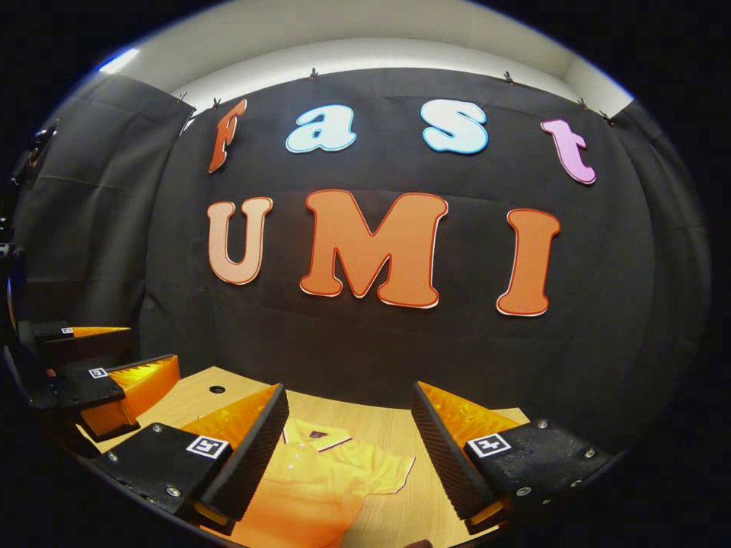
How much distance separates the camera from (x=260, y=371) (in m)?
0.696

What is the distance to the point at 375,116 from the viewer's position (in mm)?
601

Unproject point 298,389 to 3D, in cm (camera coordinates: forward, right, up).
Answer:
(67.9, -20.8, -41.7)

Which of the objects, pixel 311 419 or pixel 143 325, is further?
pixel 143 325

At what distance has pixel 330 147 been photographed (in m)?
0.631

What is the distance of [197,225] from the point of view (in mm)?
729

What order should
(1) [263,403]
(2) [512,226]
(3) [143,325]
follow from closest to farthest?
(1) [263,403], (2) [512,226], (3) [143,325]

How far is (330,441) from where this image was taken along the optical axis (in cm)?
43.3

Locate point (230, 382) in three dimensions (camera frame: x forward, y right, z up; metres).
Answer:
(0.635, -0.433, -0.401)

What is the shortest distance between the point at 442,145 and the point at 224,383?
1.034 m

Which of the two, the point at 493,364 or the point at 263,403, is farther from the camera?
the point at 493,364

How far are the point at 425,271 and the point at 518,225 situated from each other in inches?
11.06

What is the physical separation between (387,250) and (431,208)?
15.9cm

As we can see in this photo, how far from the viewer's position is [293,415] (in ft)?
1.737

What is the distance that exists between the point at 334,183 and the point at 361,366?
576 mm

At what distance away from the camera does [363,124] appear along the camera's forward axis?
1.995 ft

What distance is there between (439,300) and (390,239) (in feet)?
0.673

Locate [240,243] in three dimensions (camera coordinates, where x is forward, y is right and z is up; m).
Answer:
(0.681, -0.384, 0.111)

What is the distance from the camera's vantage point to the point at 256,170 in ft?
2.215

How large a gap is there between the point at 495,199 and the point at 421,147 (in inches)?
9.86

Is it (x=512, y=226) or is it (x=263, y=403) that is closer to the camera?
(x=263, y=403)

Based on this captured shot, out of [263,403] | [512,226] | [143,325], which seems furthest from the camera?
[143,325]

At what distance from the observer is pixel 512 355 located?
0.547 meters
